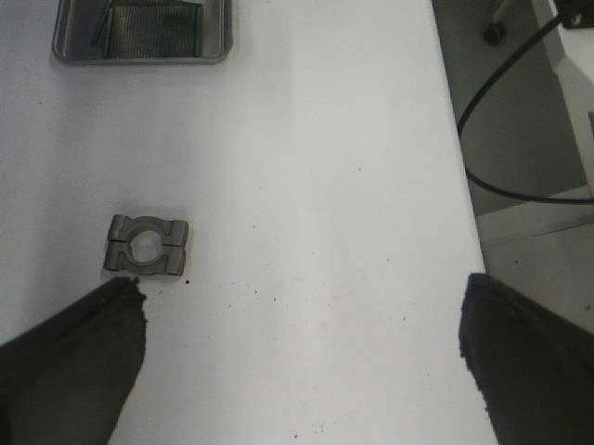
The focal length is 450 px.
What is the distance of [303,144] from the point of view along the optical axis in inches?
14.11

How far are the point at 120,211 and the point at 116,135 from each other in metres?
0.064

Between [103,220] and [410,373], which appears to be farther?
[103,220]

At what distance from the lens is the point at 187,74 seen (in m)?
0.378

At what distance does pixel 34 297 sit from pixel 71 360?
0.276 m

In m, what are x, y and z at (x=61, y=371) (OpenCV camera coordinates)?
(-0.037, 0.027, 0.072)

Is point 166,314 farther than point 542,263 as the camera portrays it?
No

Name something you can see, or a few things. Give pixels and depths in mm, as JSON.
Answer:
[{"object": "grey metal clamp block", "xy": [148, 259], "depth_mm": 317}]

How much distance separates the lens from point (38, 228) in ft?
1.072

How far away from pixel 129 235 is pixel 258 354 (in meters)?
0.120

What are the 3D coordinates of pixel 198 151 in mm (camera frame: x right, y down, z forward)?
(-77, -39, 353)

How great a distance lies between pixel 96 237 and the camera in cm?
32.6

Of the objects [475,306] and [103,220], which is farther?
[103,220]

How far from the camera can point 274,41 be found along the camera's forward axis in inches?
15.45

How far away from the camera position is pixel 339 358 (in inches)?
11.91

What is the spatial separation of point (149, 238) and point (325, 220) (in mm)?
126

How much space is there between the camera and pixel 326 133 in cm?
36.2

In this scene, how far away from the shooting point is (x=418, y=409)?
0.294 meters
